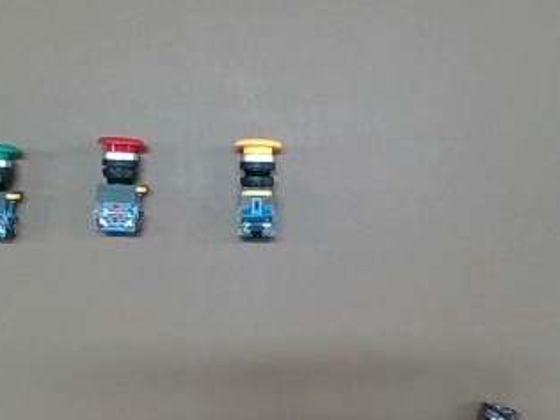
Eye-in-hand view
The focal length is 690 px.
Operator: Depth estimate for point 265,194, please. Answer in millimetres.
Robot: 559 mm
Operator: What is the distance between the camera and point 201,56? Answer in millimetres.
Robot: 594 mm
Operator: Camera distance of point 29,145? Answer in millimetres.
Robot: 589 mm
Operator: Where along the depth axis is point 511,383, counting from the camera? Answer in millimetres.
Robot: 596 mm
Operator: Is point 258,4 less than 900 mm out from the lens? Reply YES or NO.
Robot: YES
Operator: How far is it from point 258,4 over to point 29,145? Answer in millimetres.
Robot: 228 mm
